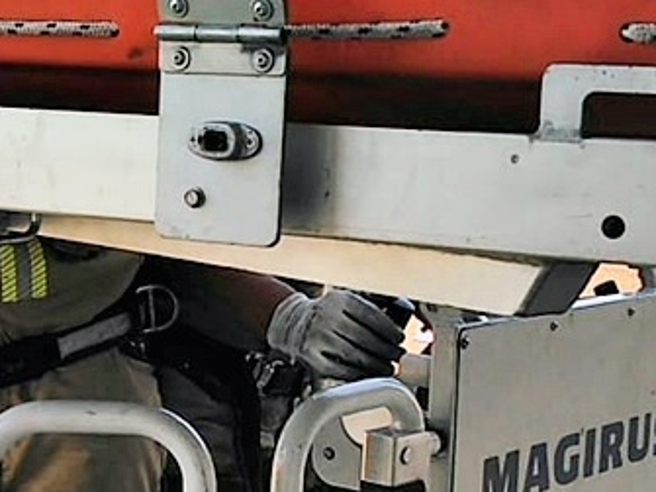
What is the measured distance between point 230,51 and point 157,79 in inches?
7.7

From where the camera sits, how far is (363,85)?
1.61 m

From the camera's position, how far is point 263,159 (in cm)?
153

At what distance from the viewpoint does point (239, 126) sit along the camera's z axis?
5.01ft

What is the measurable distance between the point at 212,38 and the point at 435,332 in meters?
0.68

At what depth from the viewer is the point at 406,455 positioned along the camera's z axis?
2012mm

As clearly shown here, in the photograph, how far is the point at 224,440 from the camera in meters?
2.89

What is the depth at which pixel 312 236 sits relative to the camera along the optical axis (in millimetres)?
1647

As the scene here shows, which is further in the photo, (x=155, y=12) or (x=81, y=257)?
(x=81, y=257)

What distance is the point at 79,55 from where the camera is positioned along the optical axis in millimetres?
1680

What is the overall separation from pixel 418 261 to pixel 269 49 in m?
0.32

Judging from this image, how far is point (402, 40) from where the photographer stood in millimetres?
1549

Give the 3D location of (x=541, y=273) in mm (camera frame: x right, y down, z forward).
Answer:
(202, 27, 1601)

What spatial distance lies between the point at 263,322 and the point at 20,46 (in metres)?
1.17

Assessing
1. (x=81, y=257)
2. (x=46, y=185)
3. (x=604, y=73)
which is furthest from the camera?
(x=81, y=257)

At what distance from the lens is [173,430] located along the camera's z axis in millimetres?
1767

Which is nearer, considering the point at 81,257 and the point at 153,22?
the point at 153,22

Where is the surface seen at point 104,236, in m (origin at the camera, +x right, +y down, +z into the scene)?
(-0.25, -0.01, 1.85)

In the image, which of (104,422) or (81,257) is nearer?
(104,422)

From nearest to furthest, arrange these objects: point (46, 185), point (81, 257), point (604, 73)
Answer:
1. point (604, 73)
2. point (46, 185)
3. point (81, 257)

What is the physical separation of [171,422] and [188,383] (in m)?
1.06

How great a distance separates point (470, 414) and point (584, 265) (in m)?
0.47

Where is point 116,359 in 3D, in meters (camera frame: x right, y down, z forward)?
(-0.32, 0.17, 2.52)
